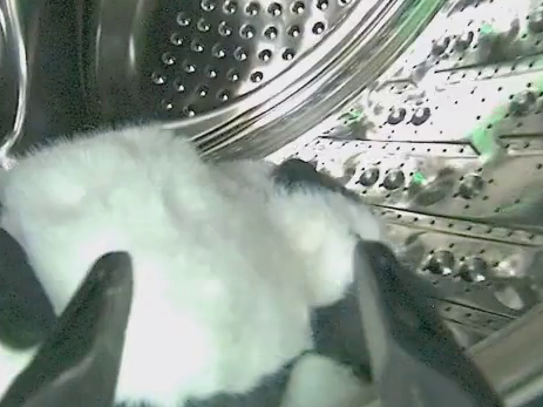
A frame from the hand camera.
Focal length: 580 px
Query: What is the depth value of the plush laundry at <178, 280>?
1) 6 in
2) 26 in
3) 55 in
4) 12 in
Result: 1) 6 in
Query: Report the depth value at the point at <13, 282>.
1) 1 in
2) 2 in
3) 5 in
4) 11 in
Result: 3) 5 in
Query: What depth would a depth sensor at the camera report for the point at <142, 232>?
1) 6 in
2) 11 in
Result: 1) 6 in
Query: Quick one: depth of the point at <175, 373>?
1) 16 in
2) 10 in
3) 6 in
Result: 3) 6 in
